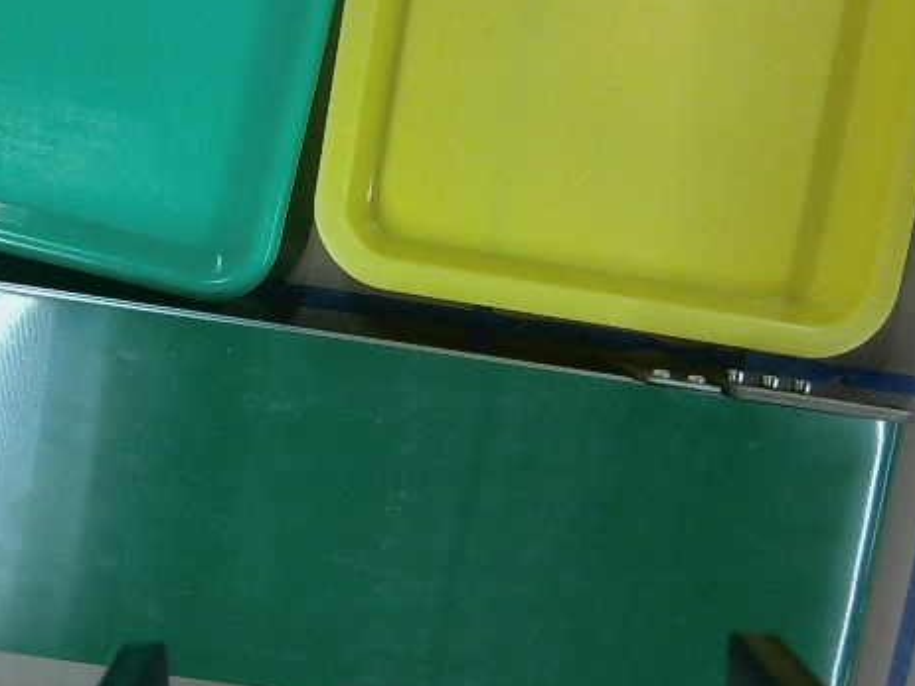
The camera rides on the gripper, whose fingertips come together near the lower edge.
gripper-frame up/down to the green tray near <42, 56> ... 15 centimetres up.
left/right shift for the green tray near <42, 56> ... 17 centimetres left.
